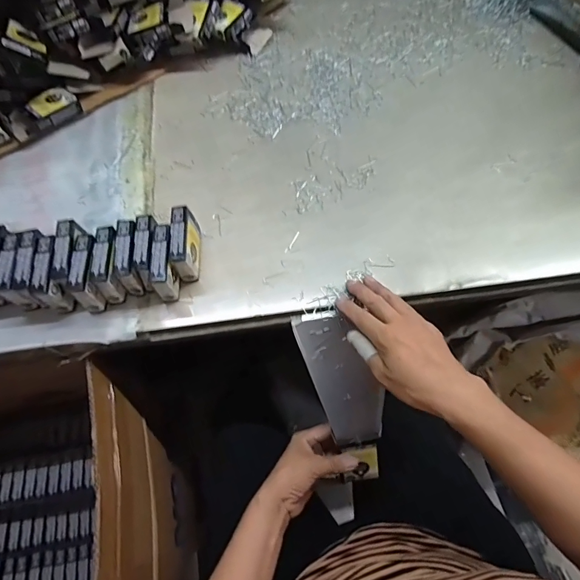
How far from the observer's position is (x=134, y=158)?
0.552 meters

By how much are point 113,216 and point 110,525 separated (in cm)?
36.5

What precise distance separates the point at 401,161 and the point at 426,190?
5.5 cm

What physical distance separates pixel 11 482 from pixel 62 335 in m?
0.362

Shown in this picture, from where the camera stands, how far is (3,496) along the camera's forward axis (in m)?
0.602

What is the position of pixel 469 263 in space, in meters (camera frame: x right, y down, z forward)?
(0.221, -0.032, 0.464)

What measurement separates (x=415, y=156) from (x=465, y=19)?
33.5 cm

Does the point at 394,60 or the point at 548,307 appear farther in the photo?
the point at 548,307

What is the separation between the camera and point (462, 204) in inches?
19.83

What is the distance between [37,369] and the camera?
578 millimetres

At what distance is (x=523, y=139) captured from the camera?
1.751ft

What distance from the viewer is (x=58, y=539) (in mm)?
622

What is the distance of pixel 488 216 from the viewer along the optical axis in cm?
49.7

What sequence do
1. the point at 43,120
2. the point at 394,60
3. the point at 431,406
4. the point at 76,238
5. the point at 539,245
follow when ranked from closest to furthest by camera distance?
the point at 431,406 → the point at 76,238 → the point at 539,245 → the point at 43,120 → the point at 394,60

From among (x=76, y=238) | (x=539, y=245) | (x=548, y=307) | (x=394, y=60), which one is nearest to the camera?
(x=76, y=238)

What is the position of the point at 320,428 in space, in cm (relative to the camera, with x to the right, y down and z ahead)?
(4.0, 18.1, 49.6)

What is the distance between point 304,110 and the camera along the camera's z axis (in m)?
0.575

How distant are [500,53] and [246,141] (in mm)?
442

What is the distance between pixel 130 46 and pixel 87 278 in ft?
1.324

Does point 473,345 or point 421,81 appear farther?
point 473,345

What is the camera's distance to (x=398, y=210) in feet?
1.646

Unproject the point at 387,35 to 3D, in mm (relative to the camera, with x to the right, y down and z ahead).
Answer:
(166, -430, 640)

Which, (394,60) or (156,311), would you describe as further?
(394,60)
